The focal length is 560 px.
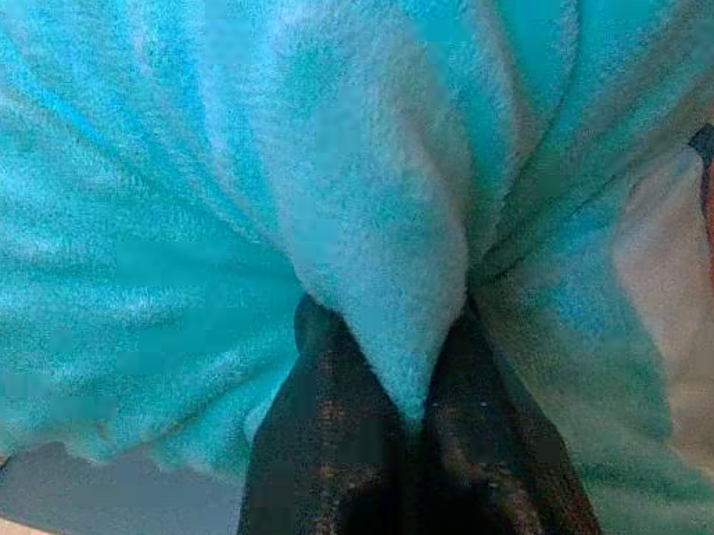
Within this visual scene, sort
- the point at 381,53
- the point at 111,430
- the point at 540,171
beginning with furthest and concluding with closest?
the point at 111,430 → the point at 540,171 → the point at 381,53

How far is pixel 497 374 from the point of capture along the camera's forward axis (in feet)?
0.215

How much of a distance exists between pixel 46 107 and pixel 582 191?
0.088 meters

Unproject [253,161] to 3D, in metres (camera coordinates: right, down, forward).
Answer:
(-0.013, -0.013, 0.071)

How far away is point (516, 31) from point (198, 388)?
0.080 m

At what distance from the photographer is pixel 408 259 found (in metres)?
0.062

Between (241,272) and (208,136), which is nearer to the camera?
(208,136)

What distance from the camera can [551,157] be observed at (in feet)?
0.277

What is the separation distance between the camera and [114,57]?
79mm

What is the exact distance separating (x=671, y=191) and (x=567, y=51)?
40mm

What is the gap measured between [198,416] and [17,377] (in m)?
0.035

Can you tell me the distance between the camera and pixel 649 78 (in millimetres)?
81

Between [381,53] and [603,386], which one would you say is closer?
[381,53]

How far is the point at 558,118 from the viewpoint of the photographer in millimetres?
81

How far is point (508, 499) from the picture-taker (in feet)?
0.192

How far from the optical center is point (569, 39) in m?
0.073

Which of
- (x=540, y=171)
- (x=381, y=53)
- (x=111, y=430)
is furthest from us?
(x=111, y=430)

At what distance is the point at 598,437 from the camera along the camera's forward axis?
0.103 m

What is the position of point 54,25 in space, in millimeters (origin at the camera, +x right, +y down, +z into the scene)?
(-45, -36, 81)

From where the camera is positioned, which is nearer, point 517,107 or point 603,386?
point 517,107

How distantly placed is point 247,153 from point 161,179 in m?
0.024

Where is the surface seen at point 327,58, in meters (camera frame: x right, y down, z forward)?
(-0.003, -0.023, 0.062)
